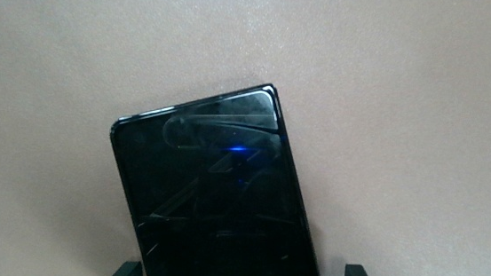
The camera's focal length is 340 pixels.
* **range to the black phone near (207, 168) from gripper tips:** 5.8 centimeters
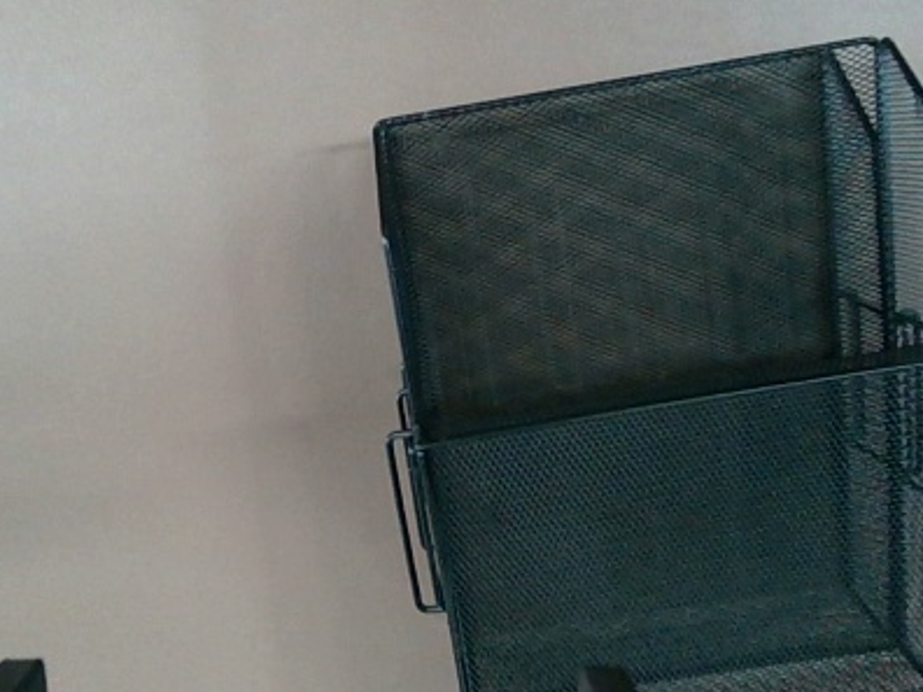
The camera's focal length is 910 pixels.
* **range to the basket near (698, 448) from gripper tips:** 42.1 centimeters
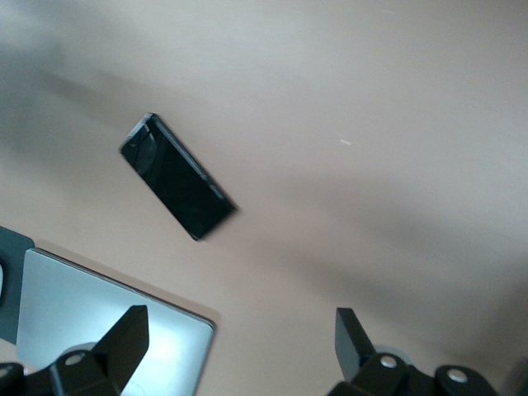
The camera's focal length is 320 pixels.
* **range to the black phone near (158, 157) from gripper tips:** 29.0 centimeters
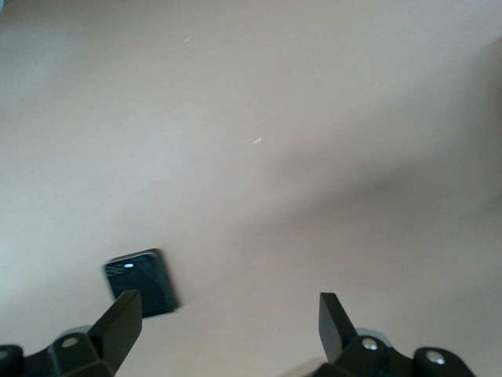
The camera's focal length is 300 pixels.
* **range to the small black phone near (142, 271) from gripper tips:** 24.7 centimeters
